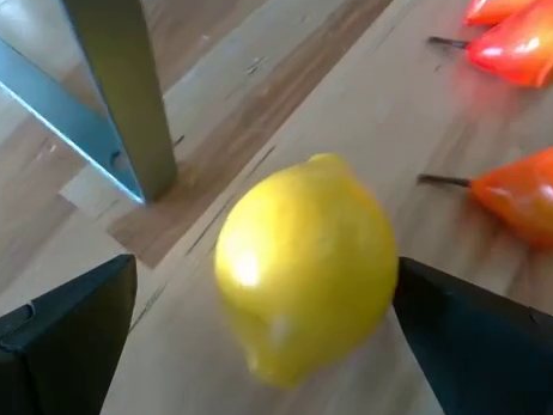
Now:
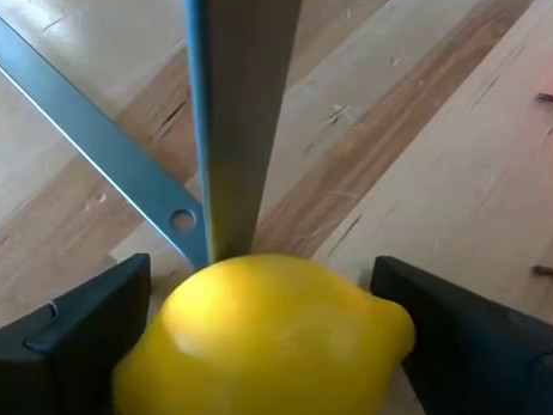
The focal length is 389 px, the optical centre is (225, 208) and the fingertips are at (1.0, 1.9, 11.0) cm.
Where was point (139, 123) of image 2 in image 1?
[83, 83]
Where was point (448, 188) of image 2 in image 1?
[349, 117]
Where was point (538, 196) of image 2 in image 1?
[424, 119]
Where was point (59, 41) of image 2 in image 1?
[9, 19]
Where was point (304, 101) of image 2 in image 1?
[225, 56]
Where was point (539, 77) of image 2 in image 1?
[431, 22]
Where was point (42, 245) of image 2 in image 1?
[2, 190]
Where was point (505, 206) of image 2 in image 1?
[397, 129]
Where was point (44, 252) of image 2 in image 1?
[4, 195]
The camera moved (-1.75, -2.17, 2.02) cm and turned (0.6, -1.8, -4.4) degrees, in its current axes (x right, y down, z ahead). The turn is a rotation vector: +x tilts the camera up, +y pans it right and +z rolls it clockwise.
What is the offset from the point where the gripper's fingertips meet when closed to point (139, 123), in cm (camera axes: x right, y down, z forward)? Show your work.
In image 1: (83, 83)
Lens distortion: small
Corrected for the turn = (83, 83) rotated by (-0.6, 1.8, 4.4) degrees = (107, 79)
Parallax in y = 79 − 123 = -44 px
Pixels from centre = 79 − 208 = -129 px
Depth = (focal length × move down − pixels from centre × move ahead) / parallax = (389 × (-2.17) − (-129) × 2.02) / (-44) = (-844.13 − (-260.58)) / (-44) = -583.55 / (-44) = 13.3 cm
Right of the camera = (x − centre x) × depth / focal length = (139 − 225) × 13.3 / 389 = -2.9 cm
Down from the camera = (y − centre y) × depth / focal length = (123 − 208) × 13.3 / 389 = -2.9 cm
Offset = (right, down, depth) − fingertips = (-2.9, -2.9, 13.3) − (1.0, 1.9, 11.0) = (-3.9, -4.8, 2.3) cm
Between the fingers? no
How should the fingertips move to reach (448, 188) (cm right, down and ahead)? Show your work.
In image 1: (349, 117)
Lens distortion: small
Corrected for the turn = (349, 117) rotated by (-0.6, 1.8, 4.4) degrees = (369, 131)
Parallax in x = 369 − 448 = -79 px
Pixels from centre = 369 − 225 = 144 px
Depth = (focal length × move right − pixels from centre × move ahead) / parallax = (389 × (-1.75) − 144 × 2.02) / (-79) = (-680.75 − 290.88) / (-79) = -971.63 / (-79) = 12.3 cm
Right of the camera = (x − centre x) × depth / focal length = (448 − 225) × 12.3 / 389 = 7.1 cm
Down from the camera = (y − centre y) × depth / focal length = (188 − 208) × 12.3 / 389 = -0.6 cm
Offset = (right, down, depth) − fingertips = (7.1, -0.6, 12.3) − (1.0, 1.9, 11.0) = (6.1, -2.5, 1.3) cm
Between the fingers? no
